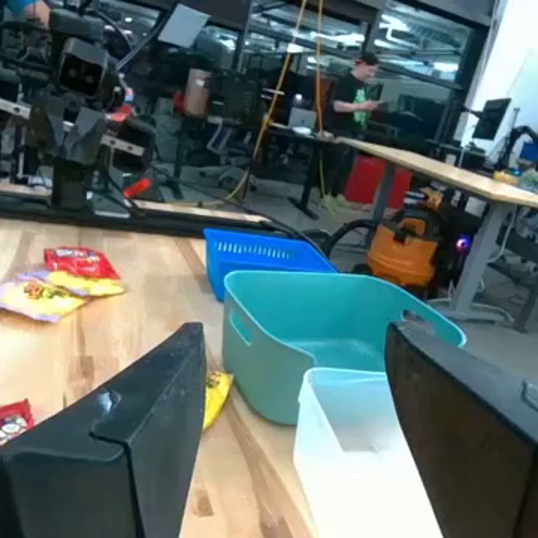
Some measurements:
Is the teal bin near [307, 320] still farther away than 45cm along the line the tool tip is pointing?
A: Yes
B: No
B: No
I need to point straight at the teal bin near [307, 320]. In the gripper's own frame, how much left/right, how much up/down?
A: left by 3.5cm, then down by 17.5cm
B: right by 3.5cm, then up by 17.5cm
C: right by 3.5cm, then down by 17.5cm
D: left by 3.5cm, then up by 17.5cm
C: right by 3.5cm, then down by 17.5cm
